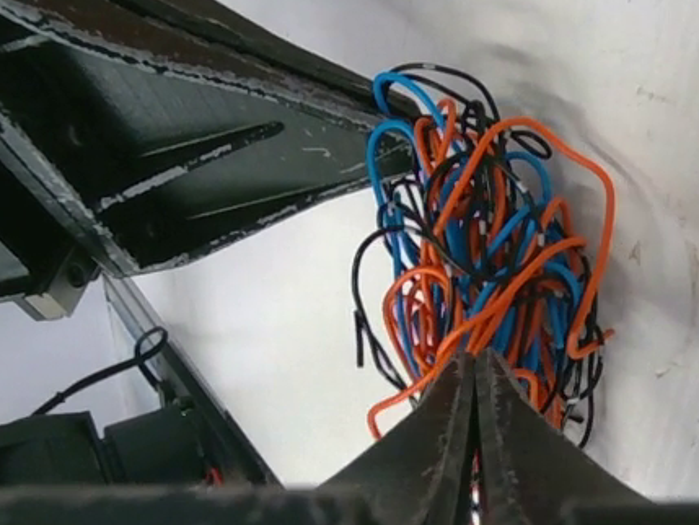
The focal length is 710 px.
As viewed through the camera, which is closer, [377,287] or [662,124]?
[662,124]

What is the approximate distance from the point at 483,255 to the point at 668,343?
49 millimetres

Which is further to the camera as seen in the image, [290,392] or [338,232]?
[290,392]

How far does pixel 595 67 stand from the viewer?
0.16 metres

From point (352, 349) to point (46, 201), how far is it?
15.3 cm

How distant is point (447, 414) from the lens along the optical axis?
0.10m

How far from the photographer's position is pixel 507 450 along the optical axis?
8.7 cm

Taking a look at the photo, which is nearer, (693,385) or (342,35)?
(693,385)

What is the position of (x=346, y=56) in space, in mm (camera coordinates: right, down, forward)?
(0, -75, 261)

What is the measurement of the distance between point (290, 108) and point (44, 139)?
0.05 m

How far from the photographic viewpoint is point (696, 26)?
0.441 ft

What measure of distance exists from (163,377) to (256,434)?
0.17 meters

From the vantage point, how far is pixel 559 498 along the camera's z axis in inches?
2.80

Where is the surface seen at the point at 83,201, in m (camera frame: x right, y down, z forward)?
(-0.061, -0.014, 0.179)

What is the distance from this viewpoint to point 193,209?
0.20m

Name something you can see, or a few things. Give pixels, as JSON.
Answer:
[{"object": "cables", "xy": [492, 248]}]

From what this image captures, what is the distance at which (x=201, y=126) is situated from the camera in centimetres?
18.0

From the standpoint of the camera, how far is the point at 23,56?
0.548ft
